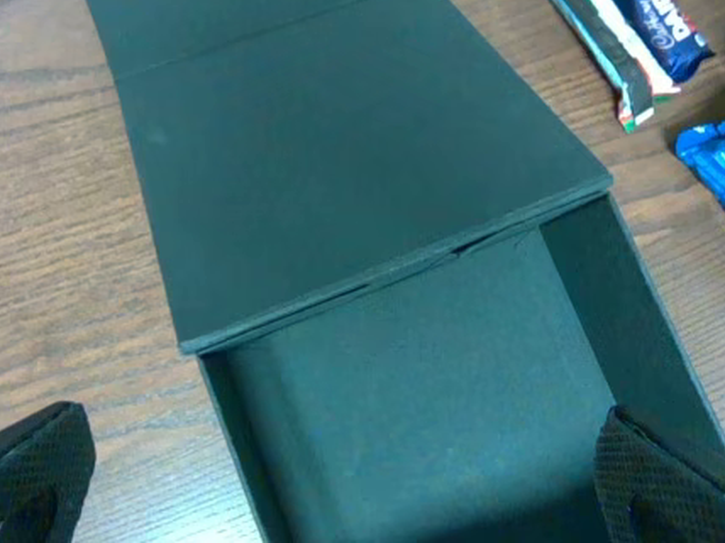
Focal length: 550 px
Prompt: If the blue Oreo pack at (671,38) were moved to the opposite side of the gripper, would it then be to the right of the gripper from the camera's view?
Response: No.

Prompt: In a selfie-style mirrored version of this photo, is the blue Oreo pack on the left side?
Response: Yes.

